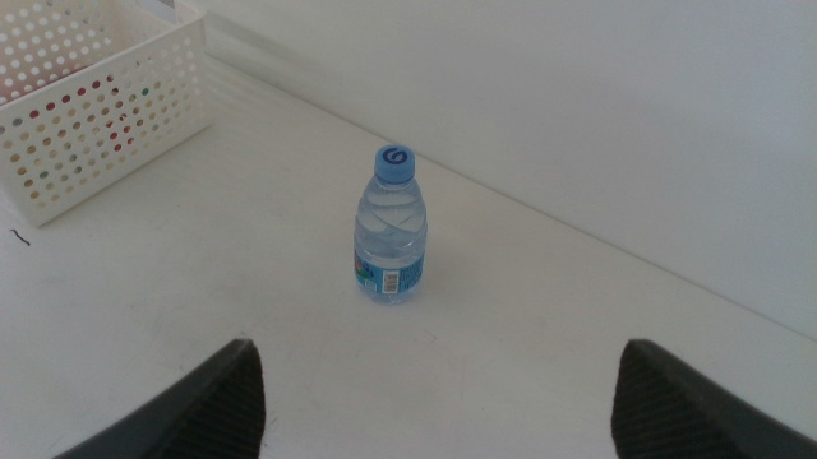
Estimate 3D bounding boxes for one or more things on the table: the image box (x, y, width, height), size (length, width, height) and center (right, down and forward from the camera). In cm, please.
- clear plastic water bottle: [354, 145, 74, 158], [6.0, 3.8, 16.6], [-1.6, 0.8, 49.4] cm

